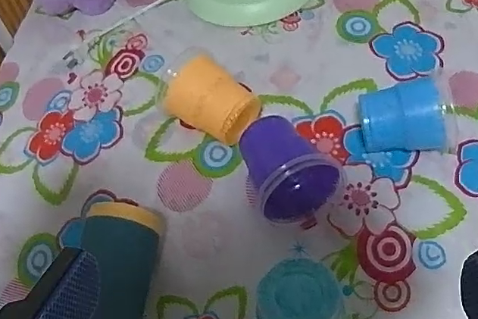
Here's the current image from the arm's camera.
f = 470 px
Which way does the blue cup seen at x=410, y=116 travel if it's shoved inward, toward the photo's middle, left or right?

left

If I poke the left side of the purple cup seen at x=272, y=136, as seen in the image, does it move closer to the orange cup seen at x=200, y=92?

no

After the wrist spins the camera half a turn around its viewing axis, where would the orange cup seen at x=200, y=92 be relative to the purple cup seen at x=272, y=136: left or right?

right

